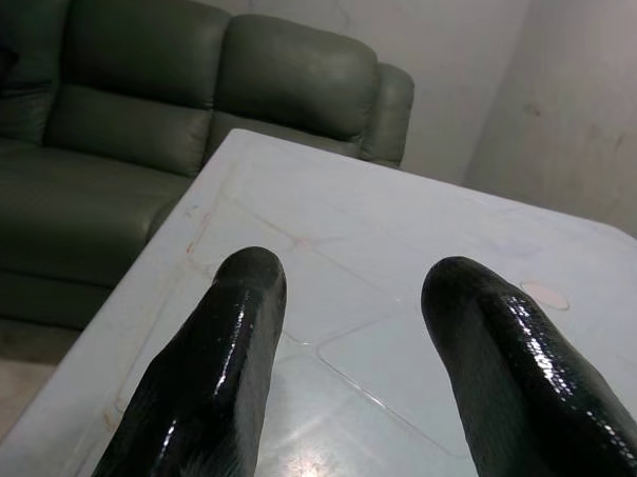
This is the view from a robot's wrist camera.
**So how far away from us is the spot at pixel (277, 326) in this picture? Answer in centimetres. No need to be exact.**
9 centimetres

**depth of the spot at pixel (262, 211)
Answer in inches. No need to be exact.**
18 inches

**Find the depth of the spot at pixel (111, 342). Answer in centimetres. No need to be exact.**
23 centimetres

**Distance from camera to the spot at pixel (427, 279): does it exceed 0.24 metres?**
No

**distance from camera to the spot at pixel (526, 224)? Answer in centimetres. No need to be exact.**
69 centimetres

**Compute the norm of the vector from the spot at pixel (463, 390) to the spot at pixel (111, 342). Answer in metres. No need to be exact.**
0.20 metres

